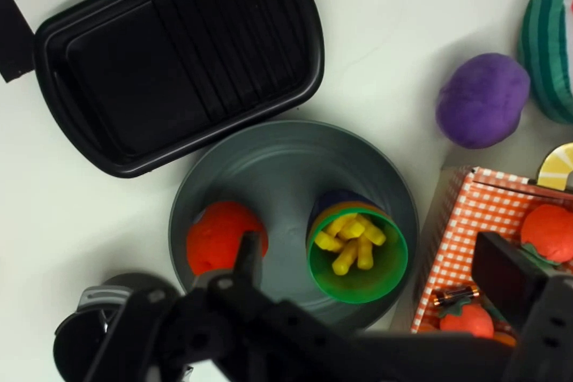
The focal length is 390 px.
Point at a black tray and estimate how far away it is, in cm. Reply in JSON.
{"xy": [165, 73], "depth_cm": 37.9}
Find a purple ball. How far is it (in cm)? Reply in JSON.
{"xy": [484, 92], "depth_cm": 32.7}
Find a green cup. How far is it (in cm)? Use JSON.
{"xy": [360, 287], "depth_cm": 33.0}
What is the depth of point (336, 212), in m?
0.310
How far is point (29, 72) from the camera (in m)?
0.383
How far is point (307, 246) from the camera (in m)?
0.322
